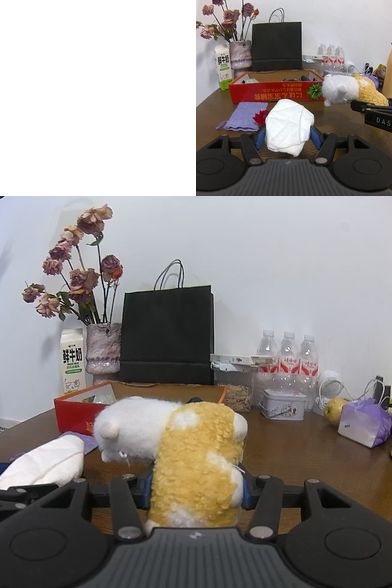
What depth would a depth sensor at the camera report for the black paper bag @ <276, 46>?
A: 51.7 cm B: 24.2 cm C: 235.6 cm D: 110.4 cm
A
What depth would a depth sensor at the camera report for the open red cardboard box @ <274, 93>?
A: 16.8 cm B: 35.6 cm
B
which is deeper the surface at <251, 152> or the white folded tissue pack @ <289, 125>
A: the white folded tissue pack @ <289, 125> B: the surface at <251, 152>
A
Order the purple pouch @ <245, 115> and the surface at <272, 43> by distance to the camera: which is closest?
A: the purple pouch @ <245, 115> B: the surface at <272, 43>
A
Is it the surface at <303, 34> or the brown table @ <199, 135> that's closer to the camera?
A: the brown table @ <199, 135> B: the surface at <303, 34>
A
